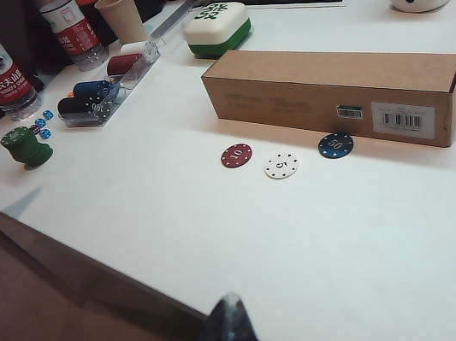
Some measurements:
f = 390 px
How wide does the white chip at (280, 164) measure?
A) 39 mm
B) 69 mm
A
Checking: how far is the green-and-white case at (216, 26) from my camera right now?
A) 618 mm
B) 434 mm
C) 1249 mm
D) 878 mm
A
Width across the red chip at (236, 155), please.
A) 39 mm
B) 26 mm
A
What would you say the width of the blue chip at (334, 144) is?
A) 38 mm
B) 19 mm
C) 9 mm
A
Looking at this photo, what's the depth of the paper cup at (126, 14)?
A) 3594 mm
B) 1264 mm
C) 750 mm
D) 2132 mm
C
